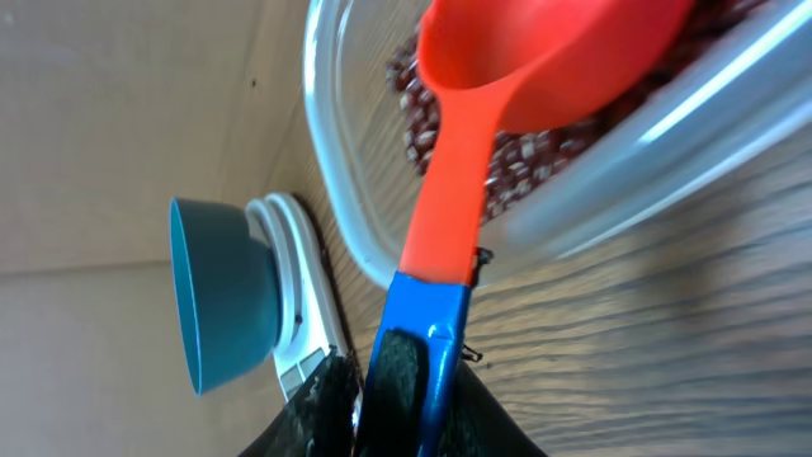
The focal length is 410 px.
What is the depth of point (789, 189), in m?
0.103
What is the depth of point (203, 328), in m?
0.282
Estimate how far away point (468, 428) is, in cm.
6.4
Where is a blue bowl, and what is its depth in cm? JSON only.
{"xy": [223, 267], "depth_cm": 29.7}
